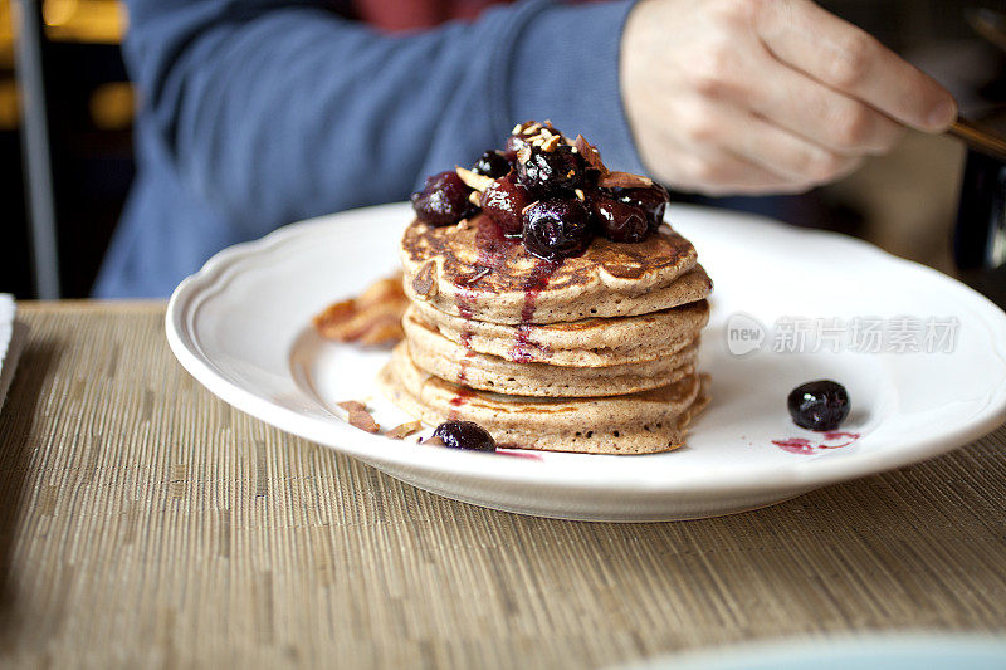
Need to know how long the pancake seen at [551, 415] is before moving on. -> 4.0in
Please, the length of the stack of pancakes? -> 3.8in
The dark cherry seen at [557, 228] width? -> 0.8in
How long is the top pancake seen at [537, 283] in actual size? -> 3.9in
